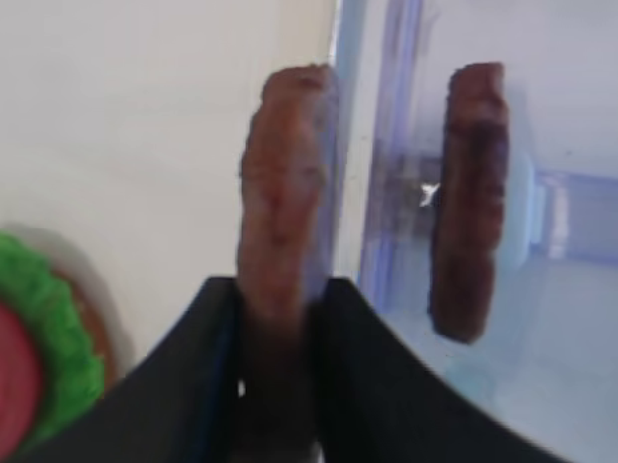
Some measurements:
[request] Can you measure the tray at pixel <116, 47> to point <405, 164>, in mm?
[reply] 137mm
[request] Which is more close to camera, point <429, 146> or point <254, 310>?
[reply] point <254, 310>
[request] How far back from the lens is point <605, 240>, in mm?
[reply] 257mm
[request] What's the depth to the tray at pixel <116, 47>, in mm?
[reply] 283mm
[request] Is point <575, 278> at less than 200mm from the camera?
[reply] no
